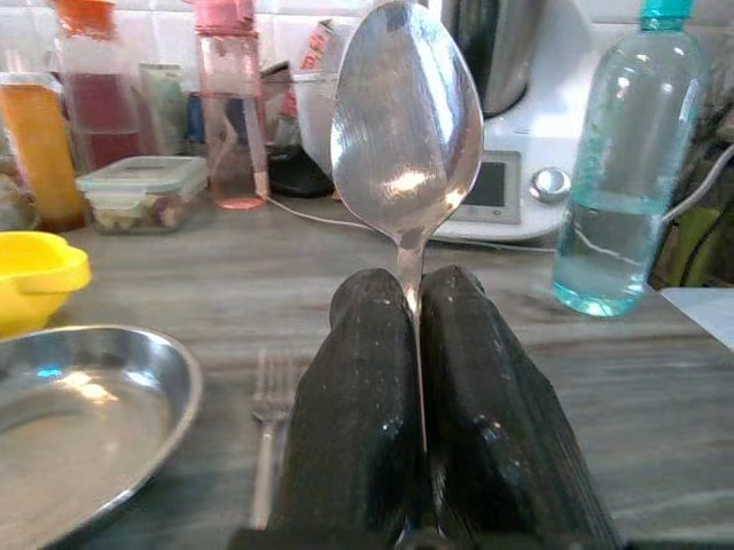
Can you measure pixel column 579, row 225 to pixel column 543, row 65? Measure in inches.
About 10.9 in.

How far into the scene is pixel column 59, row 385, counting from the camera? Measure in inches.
About 9.9 in.

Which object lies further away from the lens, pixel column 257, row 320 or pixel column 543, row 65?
Pixel column 543, row 65.

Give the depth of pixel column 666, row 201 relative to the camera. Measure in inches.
About 12.8 in.

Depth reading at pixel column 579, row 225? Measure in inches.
About 13.7 in.

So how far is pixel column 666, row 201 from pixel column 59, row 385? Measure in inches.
About 15.9 in.

